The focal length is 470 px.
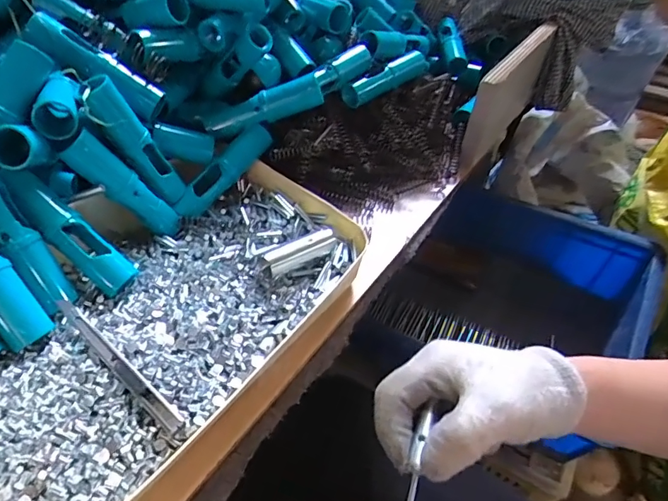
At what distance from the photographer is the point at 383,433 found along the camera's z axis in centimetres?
29.2

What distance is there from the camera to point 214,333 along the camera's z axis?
1.098 feet

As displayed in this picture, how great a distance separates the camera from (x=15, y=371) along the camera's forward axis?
29.6 centimetres

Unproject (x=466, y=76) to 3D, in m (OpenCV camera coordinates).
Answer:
(0.176, -0.232, 0.644)

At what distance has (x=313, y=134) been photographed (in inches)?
19.69

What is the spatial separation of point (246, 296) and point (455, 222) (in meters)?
0.51

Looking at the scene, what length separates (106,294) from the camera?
34.9 cm

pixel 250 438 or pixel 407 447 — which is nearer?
pixel 407 447

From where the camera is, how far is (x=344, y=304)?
425 millimetres

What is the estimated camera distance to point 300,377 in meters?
0.38

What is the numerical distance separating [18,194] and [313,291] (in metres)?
0.23

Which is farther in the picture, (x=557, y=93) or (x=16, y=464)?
(x=557, y=93)

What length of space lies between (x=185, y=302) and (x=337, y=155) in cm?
24.0

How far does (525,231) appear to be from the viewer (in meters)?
0.75

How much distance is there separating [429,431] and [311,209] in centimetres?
23.3

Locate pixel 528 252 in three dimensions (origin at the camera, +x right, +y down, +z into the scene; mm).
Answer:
(308, 2, 774)

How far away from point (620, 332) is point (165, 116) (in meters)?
0.65

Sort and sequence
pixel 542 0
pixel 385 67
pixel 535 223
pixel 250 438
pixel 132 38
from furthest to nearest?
pixel 535 223 → pixel 542 0 → pixel 385 67 → pixel 132 38 → pixel 250 438

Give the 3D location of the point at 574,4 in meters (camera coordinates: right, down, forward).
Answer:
(0.318, -0.326, 0.650)

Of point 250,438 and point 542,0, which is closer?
point 250,438

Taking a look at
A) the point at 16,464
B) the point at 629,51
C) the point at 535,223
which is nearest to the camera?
the point at 16,464

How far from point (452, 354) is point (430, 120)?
338 mm

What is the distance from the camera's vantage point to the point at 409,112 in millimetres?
565
